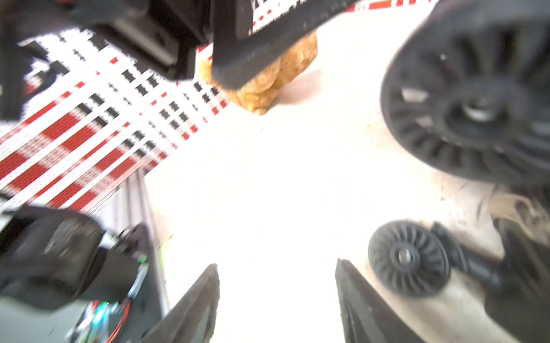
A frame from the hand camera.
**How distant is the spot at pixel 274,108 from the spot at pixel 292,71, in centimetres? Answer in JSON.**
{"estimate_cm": 8.3}

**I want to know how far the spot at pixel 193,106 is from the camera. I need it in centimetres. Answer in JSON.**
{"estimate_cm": 54.0}

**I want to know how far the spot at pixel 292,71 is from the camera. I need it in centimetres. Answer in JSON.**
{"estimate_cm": 39.0}

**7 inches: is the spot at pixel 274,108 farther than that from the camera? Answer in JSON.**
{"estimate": true}

